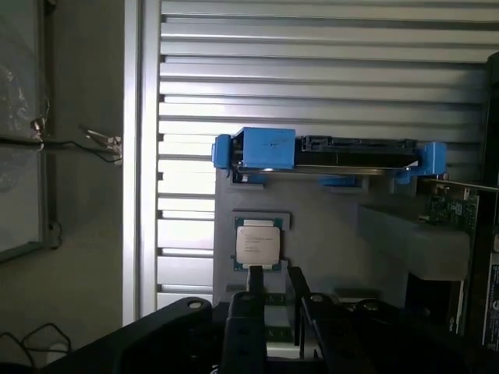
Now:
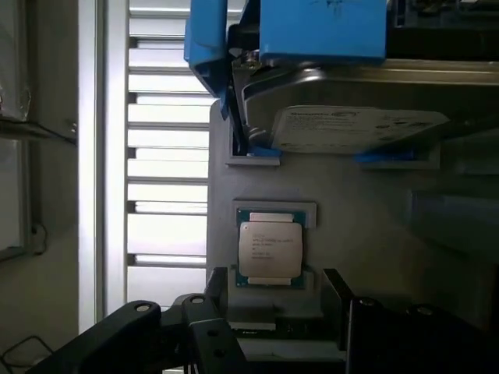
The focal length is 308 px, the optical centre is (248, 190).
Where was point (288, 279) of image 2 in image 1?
[270, 265]
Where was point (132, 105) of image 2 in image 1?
[162, 142]
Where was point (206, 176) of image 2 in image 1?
[214, 194]
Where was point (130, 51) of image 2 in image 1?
[161, 104]
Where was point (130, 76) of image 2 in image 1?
[160, 122]
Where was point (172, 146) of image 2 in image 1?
[190, 171]
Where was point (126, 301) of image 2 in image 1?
[157, 283]
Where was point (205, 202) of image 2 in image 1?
[213, 211]
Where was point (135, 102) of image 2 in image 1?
[163, 140]
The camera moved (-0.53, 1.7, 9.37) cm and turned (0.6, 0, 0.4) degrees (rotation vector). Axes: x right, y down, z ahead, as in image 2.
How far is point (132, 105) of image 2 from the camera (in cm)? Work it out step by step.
Match in image 1: (162, 142)
Lens distortion: small
Corrected for the turn = (162, 142) rotated by (-0.6, 0, -0.4) degrees = (162, 146)
Shift in y = 146 − 105 = 41 px
Pixels from centre = 146 − 190 = -44 px
Depth = (focal length × move down − pixels from centre × move ahead) ÷ shift = (308 × 1.7 − (-44) × 9.37) ÷ 41 = (523.6 − (-412.28)) ÷ 41 = 935.88 ÷ 41 = 22.8 cm
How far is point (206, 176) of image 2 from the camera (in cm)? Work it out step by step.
Match in image 1: (214, 194)
Lens distortion: small
Corrected for the turn = (214, 194) rotated by (-0.6, 0, -0.4) degrees = (214, 197)
Shift in y = 197 − 176 = 21 px
Pixels from centre = 197 − 190 = 7 px
Depth = (focal length × move down − pixels from centre × move ahead) ÷ shift = (308 × 1.7 − 7 × 9.37) ÷ 21 = (523.6 − 65.59) ÷ 21 = 458.01 ÷ 21 = 21.8 cm
